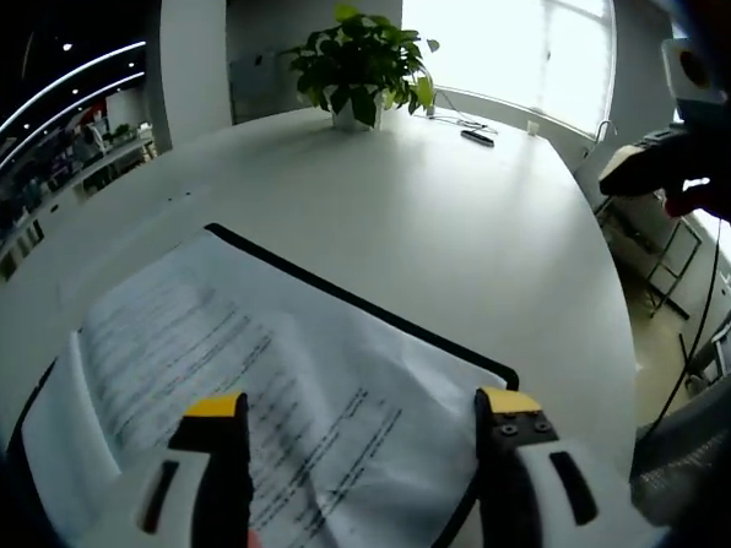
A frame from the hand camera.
Q1. Which is further off, point (384, 125) or the printed page at (274, 389)?
A1. point (384, 125)

Q2. Which is further off, point (306, 350) or point (180, 139)?
A2. point (180, 139)

Q3. Which is further off, the potted plant at (359, 69) or point (285, 109)?
A3. point (285, 109)

Q4. Which is further off, point (330, 182) or point (551, 144)?
A4. point (551, 144)

Q5. camera to point (260, 357) distance pls
A5. 5.2 inches

